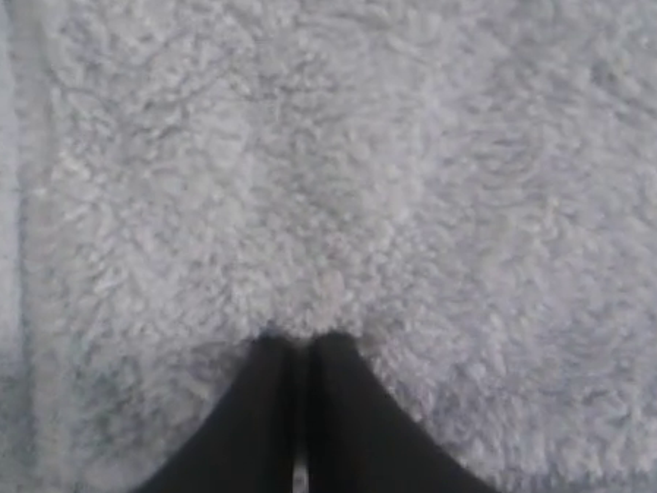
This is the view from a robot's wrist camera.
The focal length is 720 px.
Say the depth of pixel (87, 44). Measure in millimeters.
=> 110 millimeters
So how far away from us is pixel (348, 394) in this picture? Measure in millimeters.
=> 96 millimeters
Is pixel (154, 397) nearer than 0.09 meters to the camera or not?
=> No
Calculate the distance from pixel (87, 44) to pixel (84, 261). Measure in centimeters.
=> 3.5 centimeters
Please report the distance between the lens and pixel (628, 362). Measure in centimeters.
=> 12.5 centimeters
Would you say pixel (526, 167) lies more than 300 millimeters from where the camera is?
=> No
